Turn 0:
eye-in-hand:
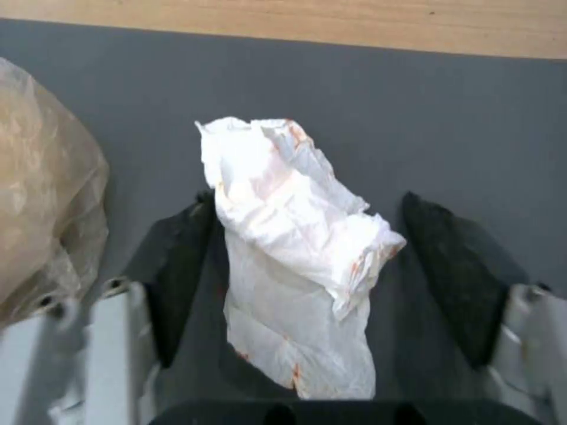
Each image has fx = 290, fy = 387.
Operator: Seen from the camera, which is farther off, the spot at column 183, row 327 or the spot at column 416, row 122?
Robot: the spot at column 416, row 122
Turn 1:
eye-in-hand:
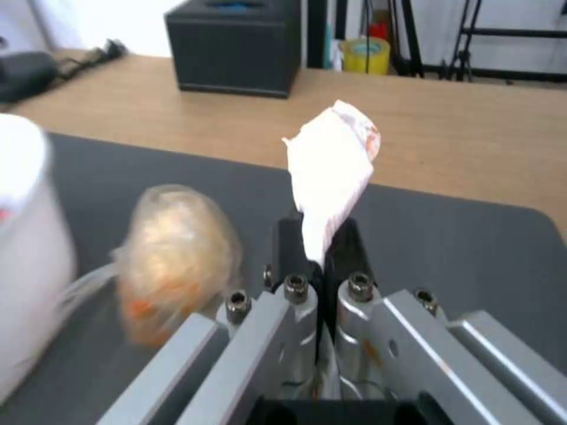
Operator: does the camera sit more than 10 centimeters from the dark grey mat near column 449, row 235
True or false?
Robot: true
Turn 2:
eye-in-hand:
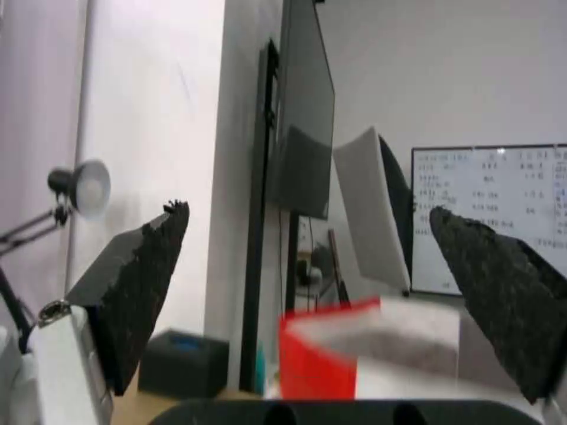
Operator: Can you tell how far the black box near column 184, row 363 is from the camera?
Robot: 71.3 centimeters
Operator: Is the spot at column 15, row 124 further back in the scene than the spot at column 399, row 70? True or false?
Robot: false
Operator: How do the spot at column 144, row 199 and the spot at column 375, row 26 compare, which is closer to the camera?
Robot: the spot at column 144, row 199
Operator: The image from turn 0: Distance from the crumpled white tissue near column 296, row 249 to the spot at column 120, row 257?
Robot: 7.9 centimeters
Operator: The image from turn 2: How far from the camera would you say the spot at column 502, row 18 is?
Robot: 240.4 centimeters
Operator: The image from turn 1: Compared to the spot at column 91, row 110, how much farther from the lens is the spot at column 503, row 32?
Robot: 177.7 centimeters
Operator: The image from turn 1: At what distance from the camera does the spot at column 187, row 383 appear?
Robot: 6.6 centimeters
